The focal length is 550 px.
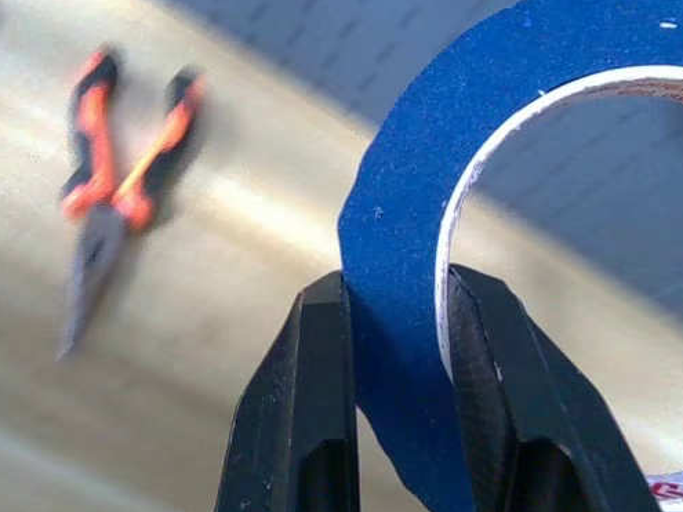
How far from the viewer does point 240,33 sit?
30.6 cm

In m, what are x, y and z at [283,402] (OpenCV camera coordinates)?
(-0.007, 0.018, 0.069)

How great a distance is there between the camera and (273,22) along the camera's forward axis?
0.969 feet

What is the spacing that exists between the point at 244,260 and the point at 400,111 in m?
0.187

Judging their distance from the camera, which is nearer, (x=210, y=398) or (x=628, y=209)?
(x=210, y=398)

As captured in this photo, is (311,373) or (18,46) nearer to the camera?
(311,373)

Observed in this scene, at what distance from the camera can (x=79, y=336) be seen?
225mm

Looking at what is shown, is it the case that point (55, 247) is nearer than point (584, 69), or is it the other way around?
point (584, 69)

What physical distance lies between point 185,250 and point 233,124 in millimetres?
87

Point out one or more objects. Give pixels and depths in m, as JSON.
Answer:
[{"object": "counter", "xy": [75, 434], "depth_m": 0.210}, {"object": "blue tape", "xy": [530, 115], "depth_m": 0.095}]

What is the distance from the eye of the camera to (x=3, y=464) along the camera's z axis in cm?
19.7

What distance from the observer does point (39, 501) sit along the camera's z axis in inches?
7.76

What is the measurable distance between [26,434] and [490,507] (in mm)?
195

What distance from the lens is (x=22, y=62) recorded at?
267 millimetres

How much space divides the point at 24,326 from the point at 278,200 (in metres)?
0.137

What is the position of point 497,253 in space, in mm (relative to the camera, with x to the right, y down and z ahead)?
(101, -2, 349)

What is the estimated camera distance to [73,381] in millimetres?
218

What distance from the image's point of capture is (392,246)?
0.310ft
